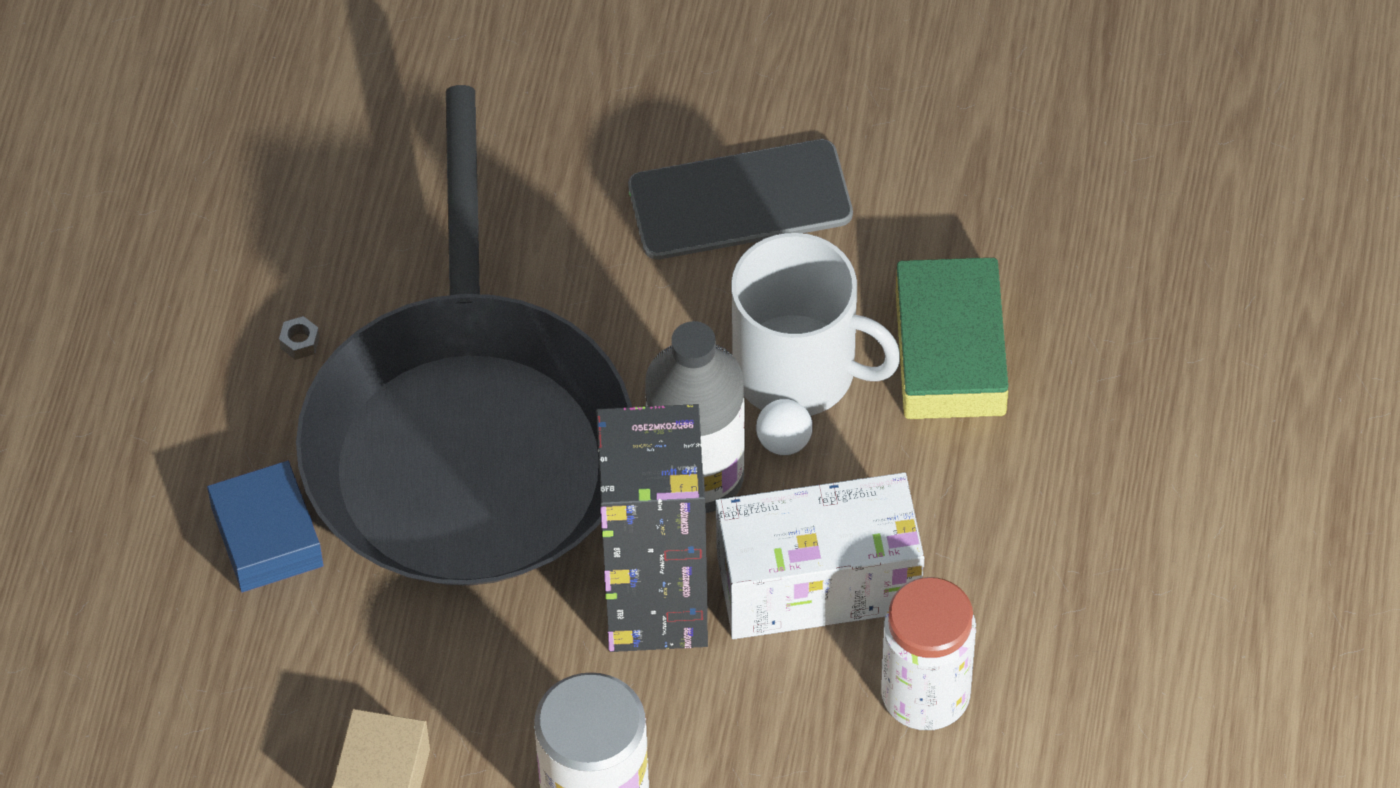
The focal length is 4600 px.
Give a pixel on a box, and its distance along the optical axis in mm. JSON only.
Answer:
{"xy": [816, 554], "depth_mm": 3161}

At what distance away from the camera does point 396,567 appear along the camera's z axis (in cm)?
320.7

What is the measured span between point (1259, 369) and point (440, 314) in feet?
1.948

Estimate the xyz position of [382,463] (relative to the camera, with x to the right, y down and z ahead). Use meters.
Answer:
(-0.227, 0.050, 3.289)

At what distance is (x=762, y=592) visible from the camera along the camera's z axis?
316.4 centimetres

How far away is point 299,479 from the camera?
3.287 m

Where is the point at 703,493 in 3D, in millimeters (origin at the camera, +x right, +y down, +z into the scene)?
(2, 66, 3038)

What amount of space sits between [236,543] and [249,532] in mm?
12

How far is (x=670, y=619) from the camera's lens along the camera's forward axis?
3174 mm

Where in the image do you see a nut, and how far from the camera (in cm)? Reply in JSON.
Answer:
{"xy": [295, 329], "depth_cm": 334.6}

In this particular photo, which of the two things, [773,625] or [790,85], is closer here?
[773,625]

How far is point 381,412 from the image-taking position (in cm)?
331.1

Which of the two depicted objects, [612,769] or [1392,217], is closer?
[612,769]

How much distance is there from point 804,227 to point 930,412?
0.184 metres

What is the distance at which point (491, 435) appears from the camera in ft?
10.826

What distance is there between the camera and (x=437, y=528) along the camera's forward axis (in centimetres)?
326.0

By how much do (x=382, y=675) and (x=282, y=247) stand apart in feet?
1.209

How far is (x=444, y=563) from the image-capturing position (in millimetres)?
3245
